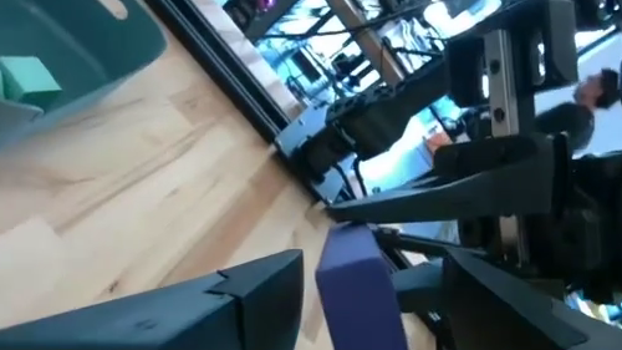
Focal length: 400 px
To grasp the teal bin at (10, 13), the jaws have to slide left.
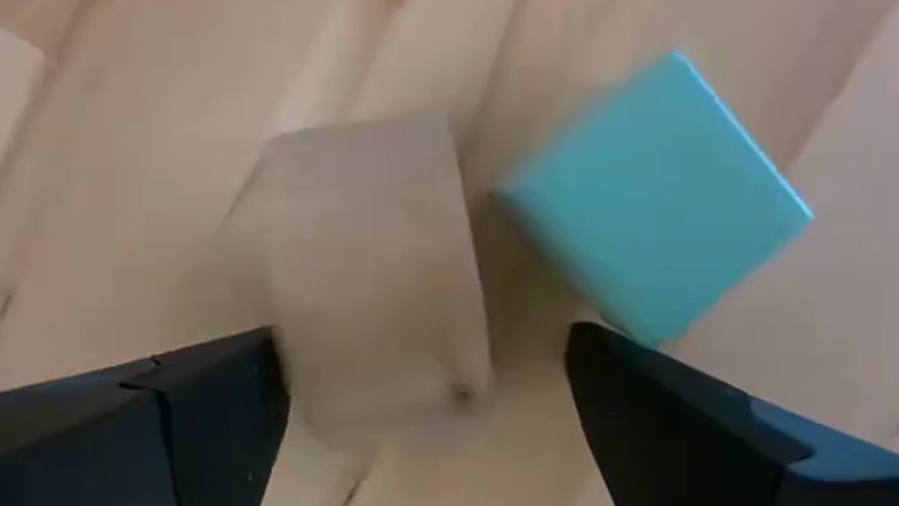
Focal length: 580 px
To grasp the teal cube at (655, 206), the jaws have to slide right.
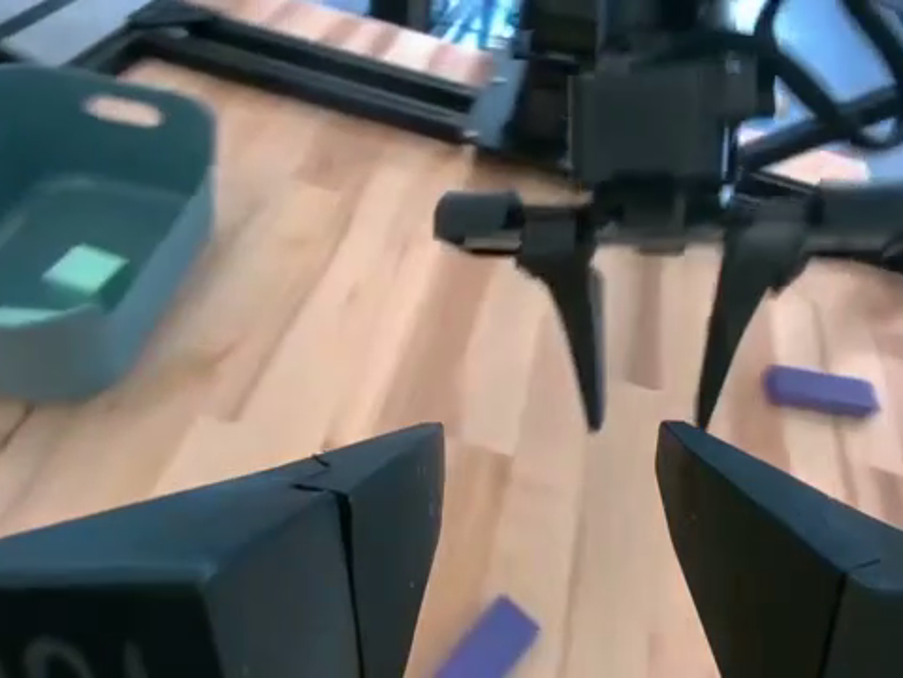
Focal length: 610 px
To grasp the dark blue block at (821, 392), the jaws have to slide right.
